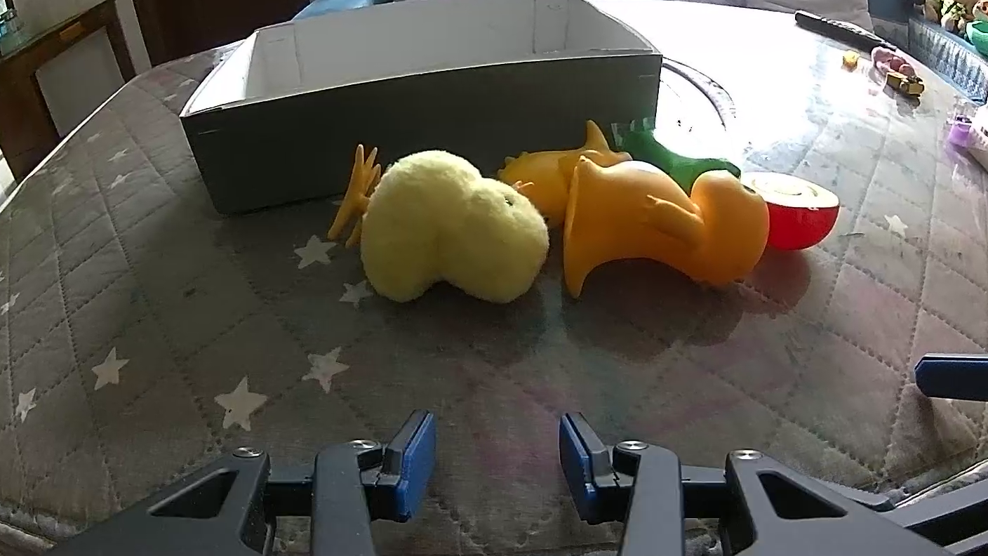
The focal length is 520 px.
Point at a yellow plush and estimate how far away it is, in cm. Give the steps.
Position in the image: (434, 220)
Endpoints: (419, 295), (465, 160)
Size in pixels = √((465 - 419)² + (295 - 160)²) = 143 px
Physical size ≈ 6.1 cm
Distance = focal length × physical size / size in pixels = 520 × 6.1 / 143 = 22.2 cm
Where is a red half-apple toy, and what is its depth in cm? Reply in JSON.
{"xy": [800, 207], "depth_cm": 21.5}
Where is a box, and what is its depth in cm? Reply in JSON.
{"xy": [485, 77], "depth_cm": 25.8}
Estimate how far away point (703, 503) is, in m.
0.094
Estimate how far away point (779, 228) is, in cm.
22.3
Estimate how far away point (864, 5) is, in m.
1.488
